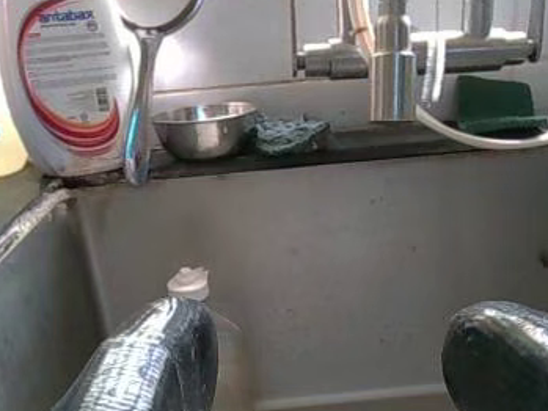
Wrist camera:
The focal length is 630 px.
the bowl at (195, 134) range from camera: 47cm
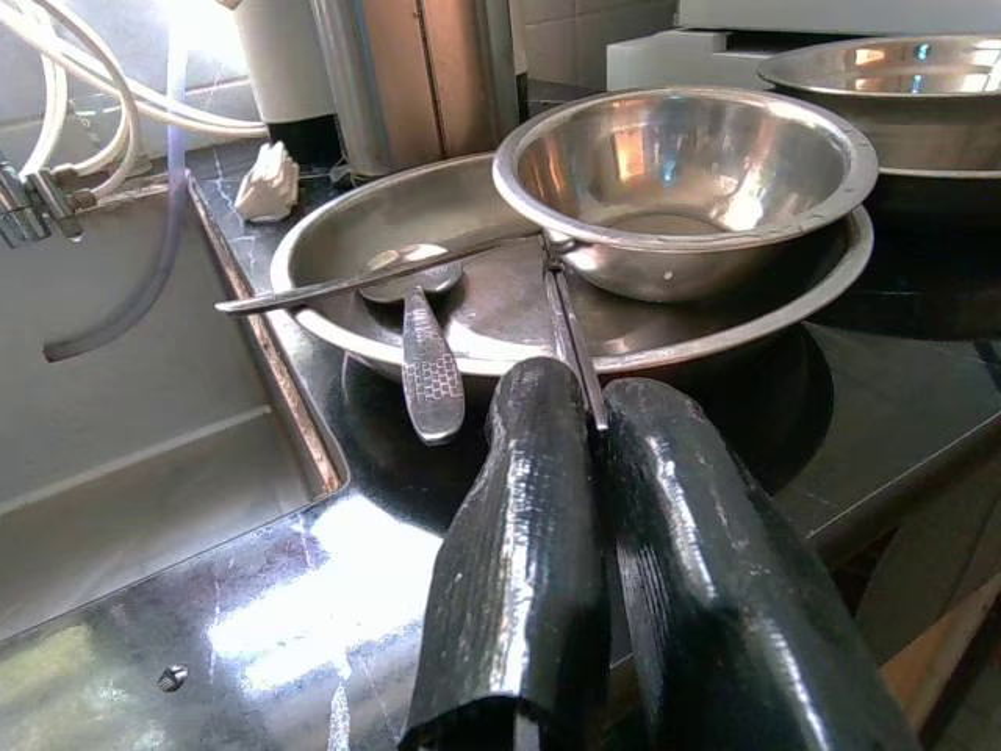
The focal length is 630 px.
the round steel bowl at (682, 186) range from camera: 25cm
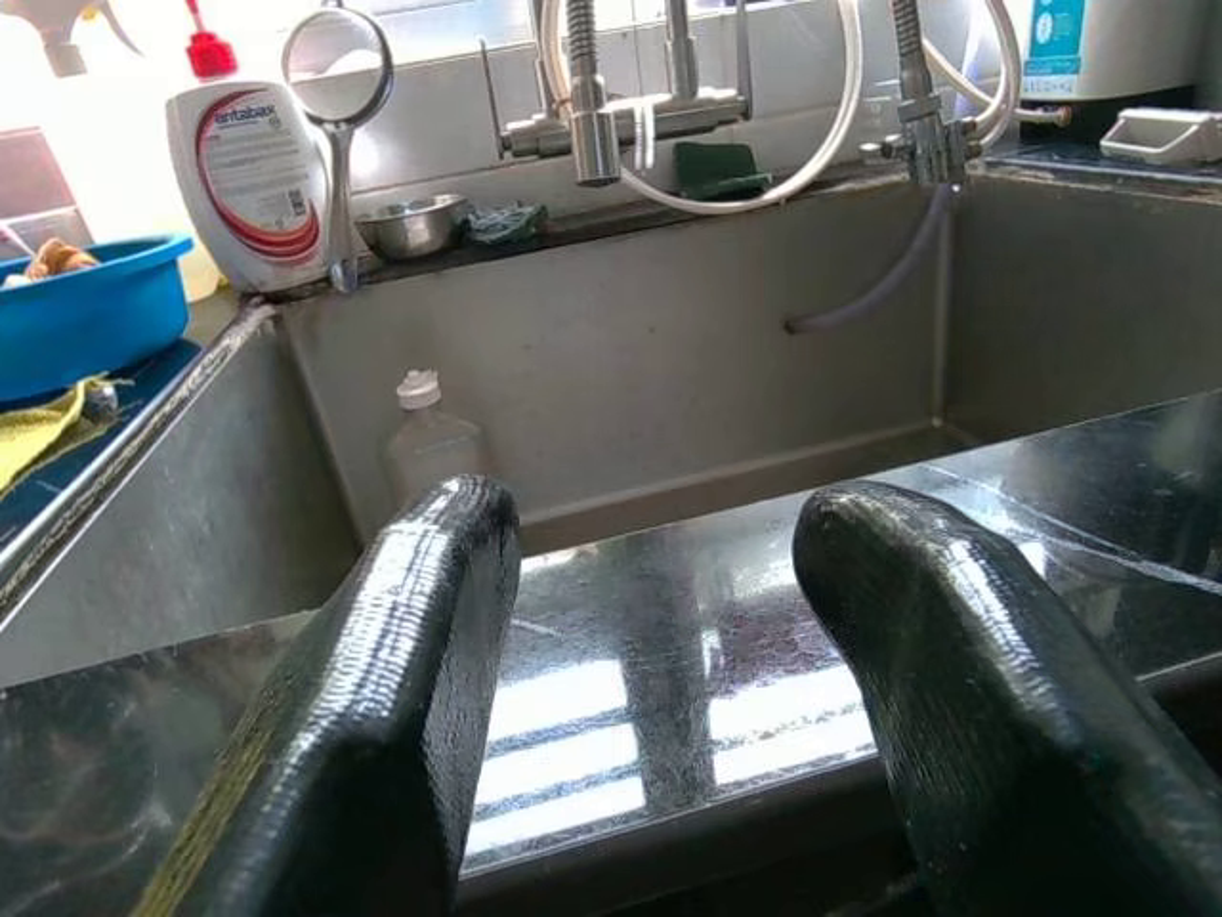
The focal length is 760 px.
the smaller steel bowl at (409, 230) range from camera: 54cm
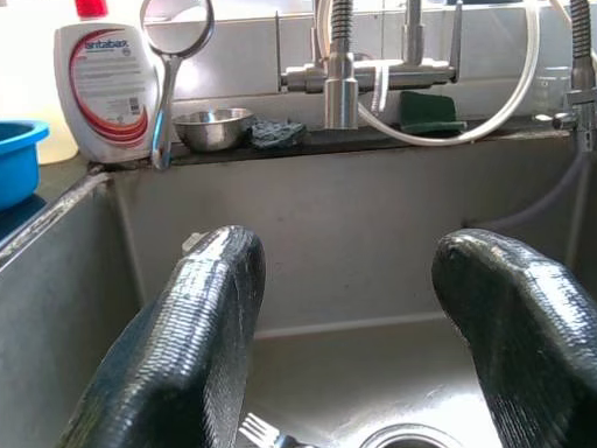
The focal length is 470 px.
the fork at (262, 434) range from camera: 44cm
